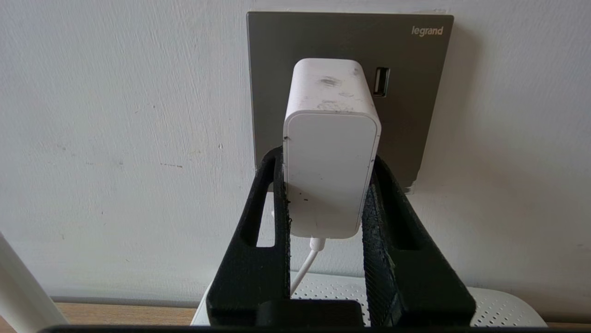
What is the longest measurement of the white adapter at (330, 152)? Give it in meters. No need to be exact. It's about 0.07 meters long.
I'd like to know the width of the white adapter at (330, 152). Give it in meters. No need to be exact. 0.03 meters, roughly.
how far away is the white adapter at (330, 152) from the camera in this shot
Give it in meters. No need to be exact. I'd say 0.10 meters.
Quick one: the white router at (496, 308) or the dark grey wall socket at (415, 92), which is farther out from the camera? The white router.
